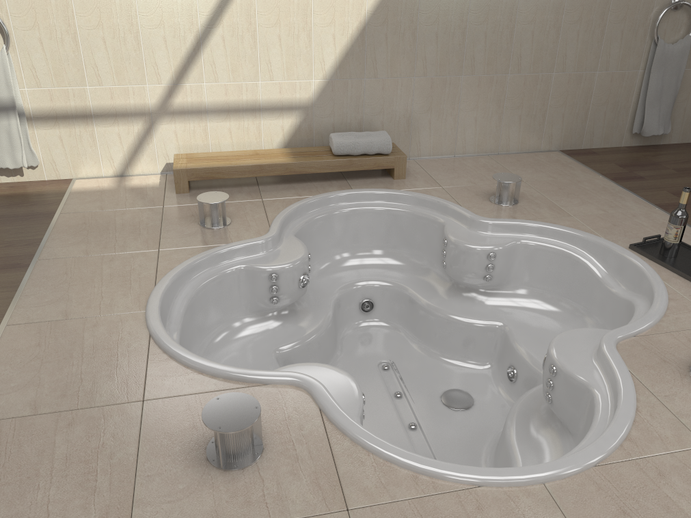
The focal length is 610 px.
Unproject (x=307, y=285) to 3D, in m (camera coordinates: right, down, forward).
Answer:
(-0.18, 0.13, 2.83)

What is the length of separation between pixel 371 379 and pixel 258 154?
1.41 m

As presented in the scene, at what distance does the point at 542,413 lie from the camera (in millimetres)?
2317

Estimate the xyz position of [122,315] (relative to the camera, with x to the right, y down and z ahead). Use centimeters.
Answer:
(-80, 20, 218)

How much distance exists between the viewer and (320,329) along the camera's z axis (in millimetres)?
2833

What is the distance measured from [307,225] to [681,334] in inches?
67.8

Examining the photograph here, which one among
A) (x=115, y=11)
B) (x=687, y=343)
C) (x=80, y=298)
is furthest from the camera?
(x=115, y=11)

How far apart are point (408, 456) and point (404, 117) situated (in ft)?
8.26

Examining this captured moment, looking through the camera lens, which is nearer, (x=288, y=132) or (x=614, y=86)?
(x=288, y=132)

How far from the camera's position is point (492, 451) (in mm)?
2459

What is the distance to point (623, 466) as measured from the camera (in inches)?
62.1

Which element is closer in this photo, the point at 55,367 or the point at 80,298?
the point at 55,367

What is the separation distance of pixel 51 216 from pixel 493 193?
2.27 m

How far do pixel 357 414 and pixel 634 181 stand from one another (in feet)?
8.29

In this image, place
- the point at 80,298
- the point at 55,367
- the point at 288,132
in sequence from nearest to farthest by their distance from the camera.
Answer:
the point at 55,367, the point at 80,298, the point at 288,132

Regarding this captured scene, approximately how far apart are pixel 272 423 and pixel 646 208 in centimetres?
240

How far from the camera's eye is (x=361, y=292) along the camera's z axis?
3226 millimetres

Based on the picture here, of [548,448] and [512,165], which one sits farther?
[512,165]

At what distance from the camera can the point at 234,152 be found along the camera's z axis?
3432mm

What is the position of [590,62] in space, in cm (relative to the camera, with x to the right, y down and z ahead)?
(153, -123, 378)

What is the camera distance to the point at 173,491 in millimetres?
1486

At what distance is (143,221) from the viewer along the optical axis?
2901mm

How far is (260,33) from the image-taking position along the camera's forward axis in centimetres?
327
